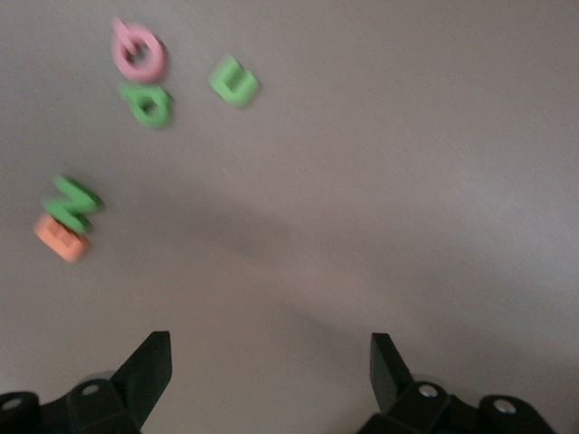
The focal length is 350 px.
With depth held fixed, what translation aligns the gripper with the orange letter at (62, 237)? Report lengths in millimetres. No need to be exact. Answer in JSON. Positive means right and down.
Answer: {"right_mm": -161, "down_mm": -41}
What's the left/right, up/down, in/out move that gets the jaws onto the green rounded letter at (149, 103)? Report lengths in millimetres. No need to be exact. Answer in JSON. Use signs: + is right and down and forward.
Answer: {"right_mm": -88, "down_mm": -136, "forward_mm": 87}
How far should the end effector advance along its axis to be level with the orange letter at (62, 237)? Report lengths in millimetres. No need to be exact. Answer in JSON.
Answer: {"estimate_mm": 99}
